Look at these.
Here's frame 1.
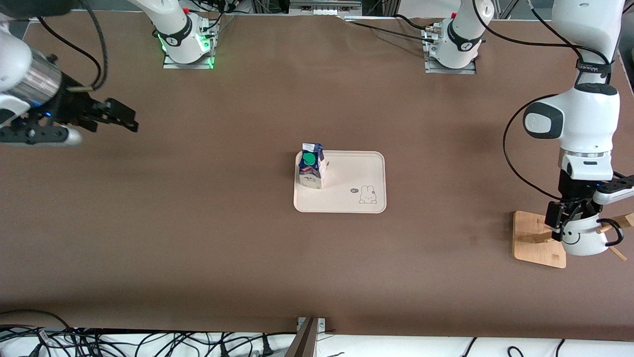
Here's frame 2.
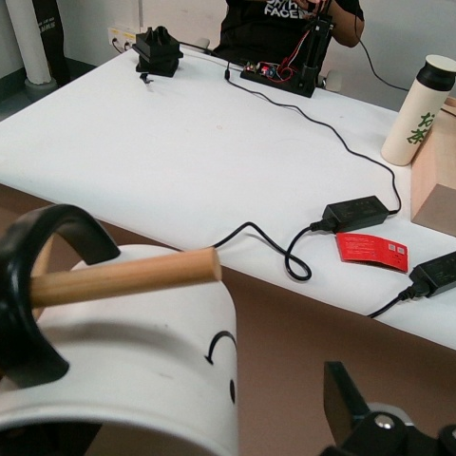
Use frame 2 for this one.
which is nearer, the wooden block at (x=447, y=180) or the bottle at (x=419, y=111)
the wooden block
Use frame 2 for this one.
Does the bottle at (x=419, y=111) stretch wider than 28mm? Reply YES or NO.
YES
